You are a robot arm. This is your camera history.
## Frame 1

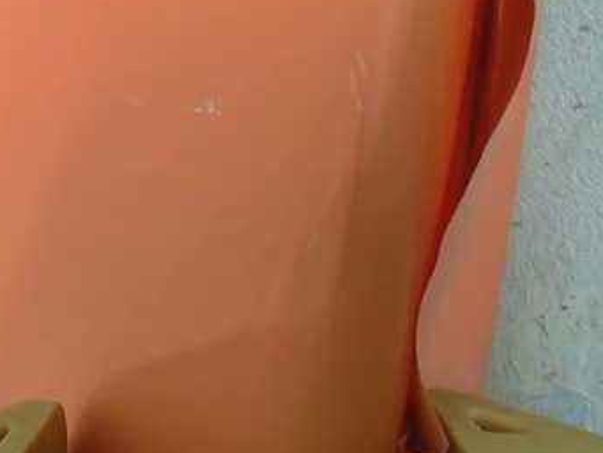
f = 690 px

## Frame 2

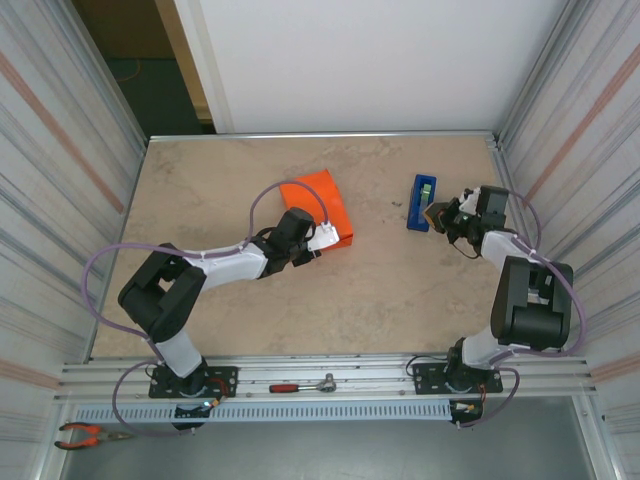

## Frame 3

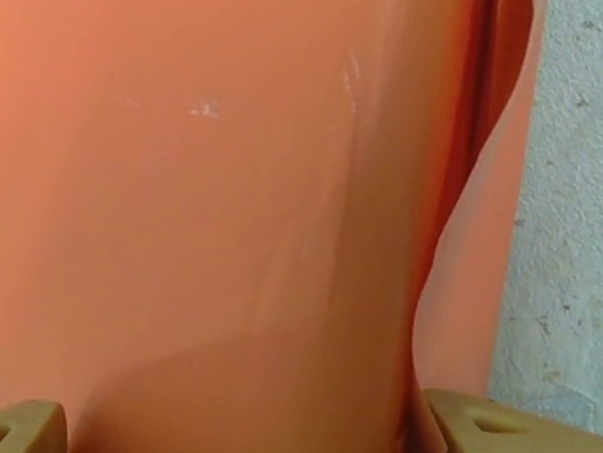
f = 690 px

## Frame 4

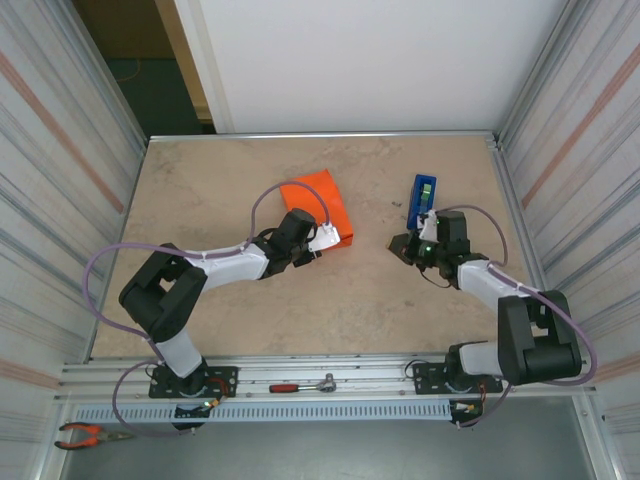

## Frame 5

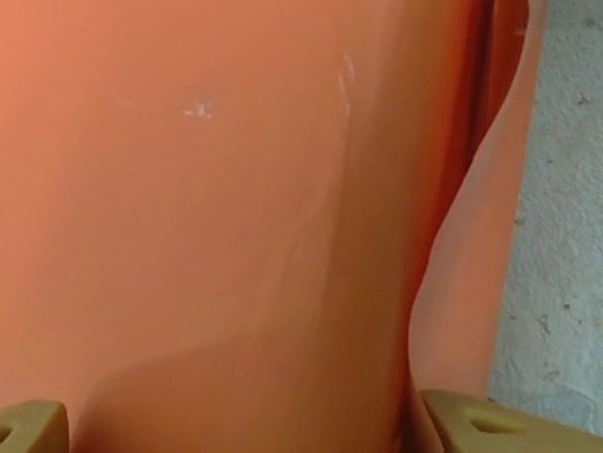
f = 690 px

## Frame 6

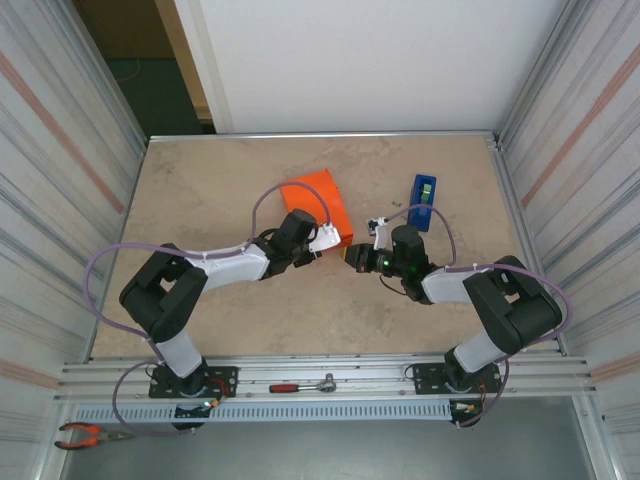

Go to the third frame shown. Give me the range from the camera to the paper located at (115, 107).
around 9.1 centimeters

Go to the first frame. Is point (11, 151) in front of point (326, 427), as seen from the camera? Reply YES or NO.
NO

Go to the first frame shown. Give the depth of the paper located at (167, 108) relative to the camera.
around 8.8 centimeters

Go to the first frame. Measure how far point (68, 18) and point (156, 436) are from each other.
around 6.0 centimeters

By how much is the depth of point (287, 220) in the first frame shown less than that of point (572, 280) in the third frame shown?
5.3 centimeters

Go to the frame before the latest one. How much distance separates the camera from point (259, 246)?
around 8.1 centimeters

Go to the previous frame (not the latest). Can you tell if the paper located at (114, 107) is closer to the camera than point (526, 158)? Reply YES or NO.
YES

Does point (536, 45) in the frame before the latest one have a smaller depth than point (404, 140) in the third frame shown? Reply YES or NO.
NO

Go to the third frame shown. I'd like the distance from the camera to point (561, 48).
around 13.5 centimeters

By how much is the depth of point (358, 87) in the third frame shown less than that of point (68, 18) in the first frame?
2.1 centimeters

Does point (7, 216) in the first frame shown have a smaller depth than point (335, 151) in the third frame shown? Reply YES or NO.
NO

